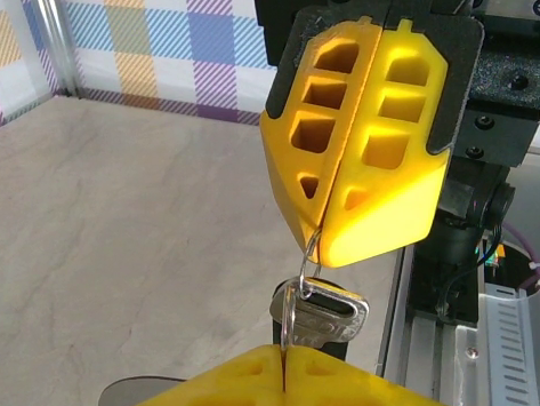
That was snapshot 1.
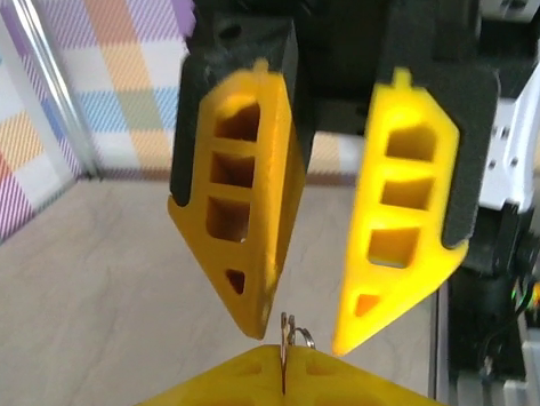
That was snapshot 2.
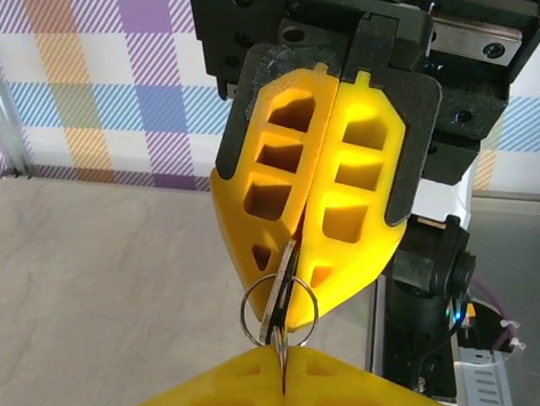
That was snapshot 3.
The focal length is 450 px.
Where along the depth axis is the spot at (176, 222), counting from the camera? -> About 27.9 inches
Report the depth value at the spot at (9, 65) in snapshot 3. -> About 32.8 inches
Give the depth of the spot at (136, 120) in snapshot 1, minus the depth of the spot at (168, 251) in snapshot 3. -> 6.6 inches
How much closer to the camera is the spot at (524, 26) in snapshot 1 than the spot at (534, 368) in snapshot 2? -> 11.5 inches
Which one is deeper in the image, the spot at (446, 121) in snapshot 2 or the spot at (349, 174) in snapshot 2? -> The spot at (349, 174) in snapshot 2
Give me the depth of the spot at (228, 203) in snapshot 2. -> About 4.3 inches
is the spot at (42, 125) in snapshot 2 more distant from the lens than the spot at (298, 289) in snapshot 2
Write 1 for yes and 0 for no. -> 1
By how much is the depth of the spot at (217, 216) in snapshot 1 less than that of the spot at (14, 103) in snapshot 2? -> 9.8 inches
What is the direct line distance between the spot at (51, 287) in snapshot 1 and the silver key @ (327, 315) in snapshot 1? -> About 17.9 inches
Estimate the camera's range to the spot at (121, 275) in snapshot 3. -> About 24.0 inches
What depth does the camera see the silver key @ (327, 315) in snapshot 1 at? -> About 4.6 inches
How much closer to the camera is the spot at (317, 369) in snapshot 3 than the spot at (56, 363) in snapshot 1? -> 13.2 inches
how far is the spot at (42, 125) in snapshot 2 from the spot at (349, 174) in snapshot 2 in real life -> About 24.2 inches
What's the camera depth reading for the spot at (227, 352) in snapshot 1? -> About 16.6 inches
